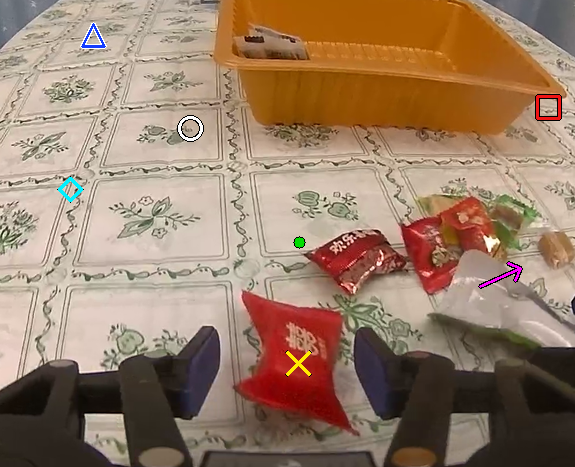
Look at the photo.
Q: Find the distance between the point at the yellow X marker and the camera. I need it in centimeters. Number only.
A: 14.2
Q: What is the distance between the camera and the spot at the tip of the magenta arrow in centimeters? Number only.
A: 22.7
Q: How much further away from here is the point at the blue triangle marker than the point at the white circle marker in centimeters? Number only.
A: 12.0
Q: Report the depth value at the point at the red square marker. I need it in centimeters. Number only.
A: 38.8
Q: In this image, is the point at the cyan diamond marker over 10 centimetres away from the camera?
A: Yes
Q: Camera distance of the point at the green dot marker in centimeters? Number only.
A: 23.1
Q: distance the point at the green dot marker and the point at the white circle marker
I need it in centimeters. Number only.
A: 13.4
